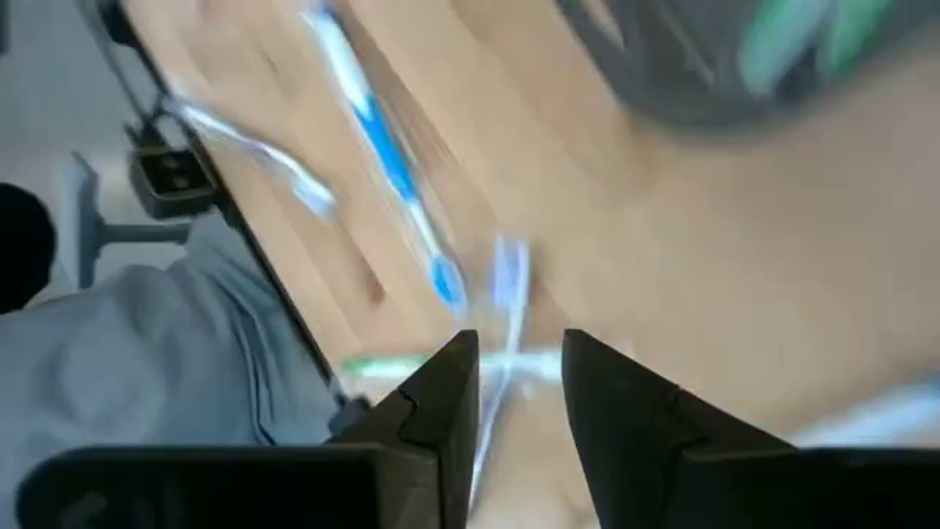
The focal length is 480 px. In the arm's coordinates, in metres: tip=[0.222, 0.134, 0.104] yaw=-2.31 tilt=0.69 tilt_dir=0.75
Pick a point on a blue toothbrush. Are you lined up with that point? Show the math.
Blue toothbrush: at (373, 122)
Going straight down, the gripper lands at: (664, 253)
Gap right in the image ≈ -0.148 m
Gap up in the image ≈ 0.048 m
Image right, in the arm's axes = (cos(yaw), sin(yaw)) = (cos(-2.31), sin(-2.31)) = (-0.674, -0.739)
Image up, in the arm's axes = (-sin(yaw), cos(yaw)) = (0.739, -0.674)
Move = gap right * image right + gap up * image up = -0.148 * (-0.674, -0.739) + 0.048 * (0.739, -0.674) = (0.135, 0.077) m
Goal = tip + move = (0.222, 0.134) + (0.135, 0.077) = (0.357, 0.211) m
Distance to move = sqrt(0.135^2 + 0.077^2) = 0.155 m
Lined up (within 0.02 m)? 0.155 >= 0.02, so no
